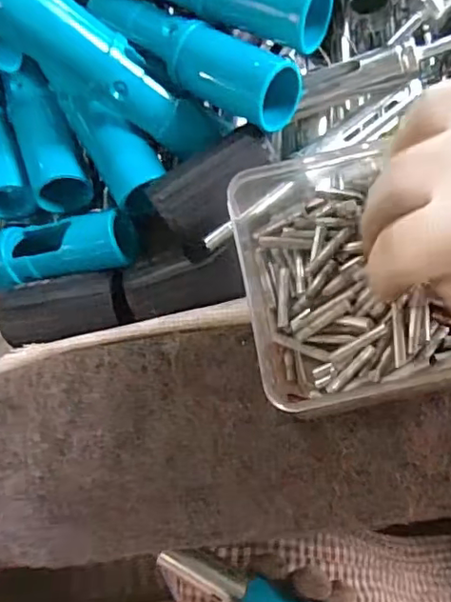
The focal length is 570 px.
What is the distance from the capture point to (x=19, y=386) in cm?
29.6

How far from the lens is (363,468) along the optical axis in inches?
9.93

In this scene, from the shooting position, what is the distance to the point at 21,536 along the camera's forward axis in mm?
288

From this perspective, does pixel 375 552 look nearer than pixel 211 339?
No

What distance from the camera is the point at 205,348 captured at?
0.277 m

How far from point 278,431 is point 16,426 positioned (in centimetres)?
13.1

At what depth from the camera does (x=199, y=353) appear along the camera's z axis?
27.6 centimetres

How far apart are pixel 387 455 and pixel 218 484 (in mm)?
83

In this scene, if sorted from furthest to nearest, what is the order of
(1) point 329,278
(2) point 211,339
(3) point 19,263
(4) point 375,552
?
(4) point 375,552
(3) point 19,263
(2) point 211,339
(1) point 329,278

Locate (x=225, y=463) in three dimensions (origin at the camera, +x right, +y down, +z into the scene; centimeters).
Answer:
(0.1, 7.9, 26.5)

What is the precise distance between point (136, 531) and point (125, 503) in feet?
0.059

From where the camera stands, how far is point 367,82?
0.278 meters

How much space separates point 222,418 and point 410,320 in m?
0.099

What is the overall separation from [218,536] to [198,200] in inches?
6.49

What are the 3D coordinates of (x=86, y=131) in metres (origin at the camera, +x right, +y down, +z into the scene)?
(-0.068, -0.083, 0.308)

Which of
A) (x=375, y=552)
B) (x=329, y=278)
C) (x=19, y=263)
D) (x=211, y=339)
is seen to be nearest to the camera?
(x=329, y=278)

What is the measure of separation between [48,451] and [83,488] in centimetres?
2.5

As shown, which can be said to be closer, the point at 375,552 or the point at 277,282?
the point at 277,282

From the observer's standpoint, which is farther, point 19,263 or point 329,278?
point 19,263

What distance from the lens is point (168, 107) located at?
0.289 m

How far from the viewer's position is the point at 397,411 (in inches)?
9.80

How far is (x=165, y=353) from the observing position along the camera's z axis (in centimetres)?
27.9

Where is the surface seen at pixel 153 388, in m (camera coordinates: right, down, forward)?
(-0.034, 0.045, 0.280)
